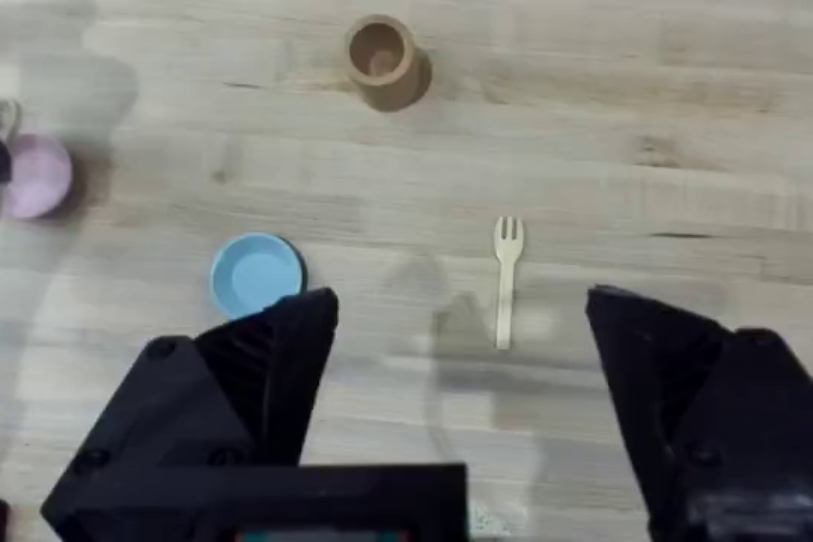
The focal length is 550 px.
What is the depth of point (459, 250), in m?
0.48
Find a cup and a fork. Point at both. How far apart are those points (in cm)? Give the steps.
Cup: pixel (383, 56), depth ≈ 46.7 cm
Fork: pixel (506, 283), depth ≈ 47.0 cm
Offset in the image plane ≈ 22.0 cm
Depth offset = 47.0 - 46.7 = 0.3 cm
Total distance = sqrt(offset in the image plane^2 + depth offset^2) = sqrt(22.0^2 + 0.3^2) = 22.0 cm
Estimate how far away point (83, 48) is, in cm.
50.1
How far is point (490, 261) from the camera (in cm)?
47.5
